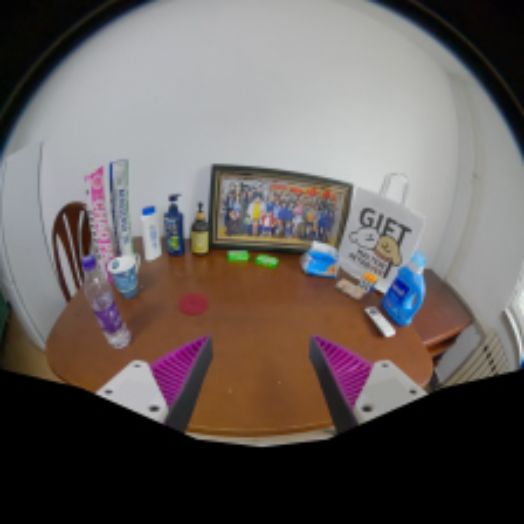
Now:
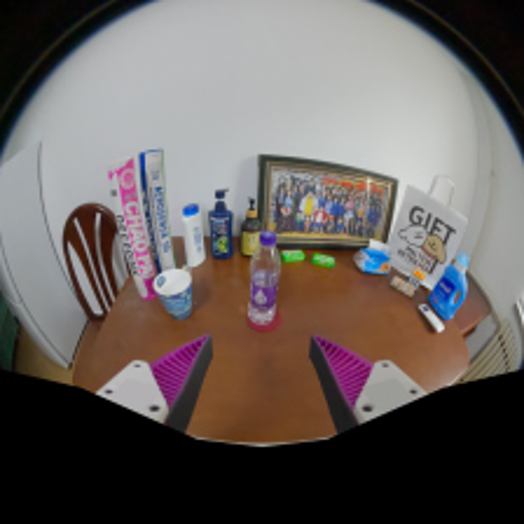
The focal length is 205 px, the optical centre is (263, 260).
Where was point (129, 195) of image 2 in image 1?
[98, 194]
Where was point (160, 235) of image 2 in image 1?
[121, 229]
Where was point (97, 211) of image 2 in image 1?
[81, 209]
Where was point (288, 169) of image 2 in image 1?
[239, 177]
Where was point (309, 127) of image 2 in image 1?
[261, 138]
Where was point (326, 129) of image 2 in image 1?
[277, 139]
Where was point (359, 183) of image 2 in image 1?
[309, 189]
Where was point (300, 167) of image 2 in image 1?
[250, 174]
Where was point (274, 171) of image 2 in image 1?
[225, 179]
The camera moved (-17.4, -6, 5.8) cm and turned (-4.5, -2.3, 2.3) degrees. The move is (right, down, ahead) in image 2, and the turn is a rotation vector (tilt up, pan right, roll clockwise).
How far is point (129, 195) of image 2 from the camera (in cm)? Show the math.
In image 1: (98, 194)
Lens distortion: too large to triangulate
Depth by eye ~ 35.9 cm
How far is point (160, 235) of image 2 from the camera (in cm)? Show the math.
In image 1: (121, 229)
Lens distortion: too large to triangulate
Depth by eye ~ 50.5 cm
